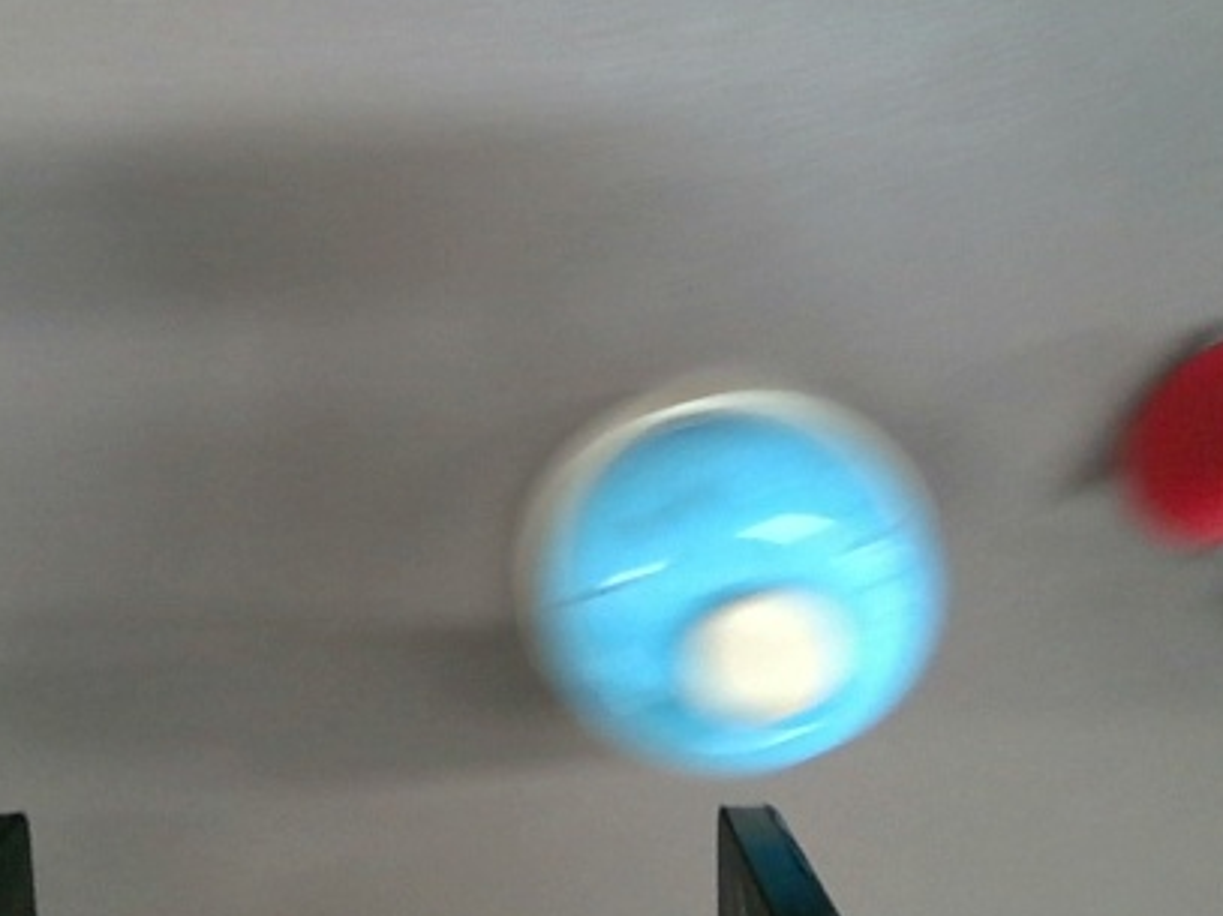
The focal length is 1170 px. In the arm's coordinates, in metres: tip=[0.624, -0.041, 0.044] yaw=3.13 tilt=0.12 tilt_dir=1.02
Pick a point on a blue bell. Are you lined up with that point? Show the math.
Blue bell: at (740, 581)
Spot straight below the gripper: (405, 675)
Offset right in the picture ≈ 0.052 m
Offset up in the picture ≈ 0.033 m
Picture right, in the arm's axes = (cos(yaw), sin(yaw)) = (cos(3.13), sin(3.13)) = (-1.000, 0.012)
Picture up, in the arm's axes = (-sin(yaw), cos(yaw)) = (-0.012, -1.000)
Move = offset right × picture right + offset up × picture up = 0.052 × (-1.000, 0.012) + 0.033 × (-0.012, -1.000) = (-0.052, -0.032) m
New position = tip + move = (0.624, -0.041) + (-0.052, -0.032) = (0.572, -0.073) m
Length of the move = √((-0.052)² + (-0.032)²) = 0.061 m
Lined up (within 0.02 m)? 0.061 ≥ 0.02, so no
